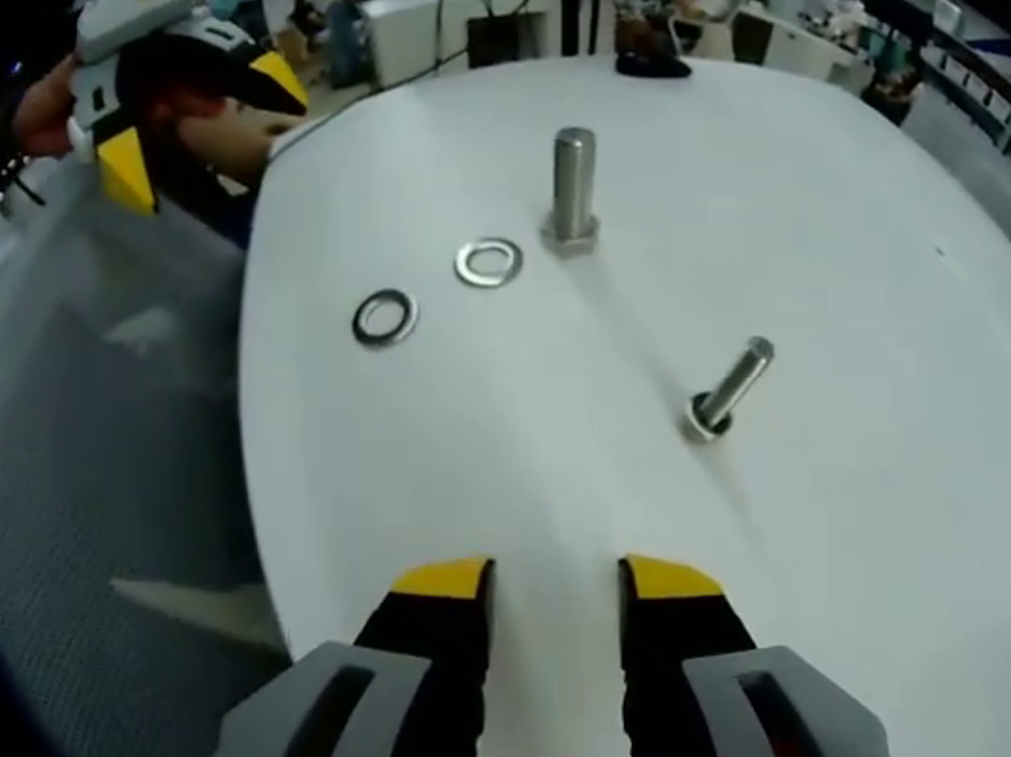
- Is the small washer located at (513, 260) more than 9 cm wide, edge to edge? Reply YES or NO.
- NO
